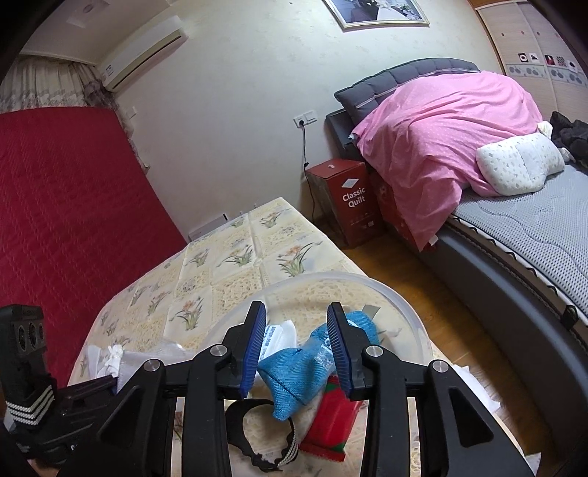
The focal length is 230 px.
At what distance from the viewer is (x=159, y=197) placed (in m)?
1.68

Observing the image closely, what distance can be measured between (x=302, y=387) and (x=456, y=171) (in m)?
0.92

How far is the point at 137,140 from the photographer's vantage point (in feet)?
4.67

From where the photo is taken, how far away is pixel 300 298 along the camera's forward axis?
26.9cm

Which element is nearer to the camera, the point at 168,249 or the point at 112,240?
the point at 112,240

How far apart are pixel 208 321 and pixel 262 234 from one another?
8.74 inches

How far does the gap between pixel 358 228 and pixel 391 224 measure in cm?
22.7

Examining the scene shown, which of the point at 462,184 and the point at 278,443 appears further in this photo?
the point at 462,184

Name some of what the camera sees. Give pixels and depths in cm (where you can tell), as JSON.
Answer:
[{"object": "red box", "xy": [348, 198], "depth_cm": 133.9}, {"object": "red packet", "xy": [330, 422], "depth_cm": 12.7}, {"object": "blue cloth pouch", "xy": [294, 370], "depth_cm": 13.5}, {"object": "red mattress", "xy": [74, 220]}, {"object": "clear plastic basin", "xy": [400, 305]}, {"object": "black strap", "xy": [239, 422]}]

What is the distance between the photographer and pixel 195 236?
6.167 ft

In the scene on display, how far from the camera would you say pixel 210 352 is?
0.244 feet

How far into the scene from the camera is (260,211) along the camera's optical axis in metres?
0.59

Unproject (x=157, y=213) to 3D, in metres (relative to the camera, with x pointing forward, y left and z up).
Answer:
(1.557, 1.098, 0.283)

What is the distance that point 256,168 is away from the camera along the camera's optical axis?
1.70 meters

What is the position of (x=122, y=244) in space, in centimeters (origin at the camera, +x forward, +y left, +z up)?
(104.9, 100.9, 2.7)

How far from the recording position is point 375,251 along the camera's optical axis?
4.499 feet

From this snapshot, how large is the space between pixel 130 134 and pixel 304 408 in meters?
2.16

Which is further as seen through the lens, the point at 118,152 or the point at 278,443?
the point at 118,152
